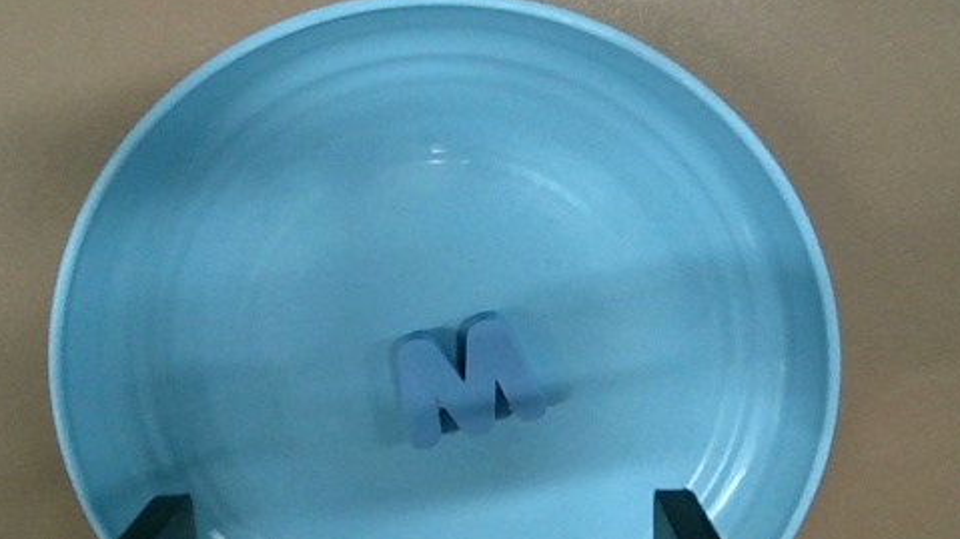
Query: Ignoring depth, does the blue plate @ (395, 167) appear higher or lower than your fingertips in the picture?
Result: Higher.
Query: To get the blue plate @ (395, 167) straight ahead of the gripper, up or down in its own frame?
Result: Up.
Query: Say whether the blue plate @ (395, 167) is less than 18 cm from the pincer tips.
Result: Yes.
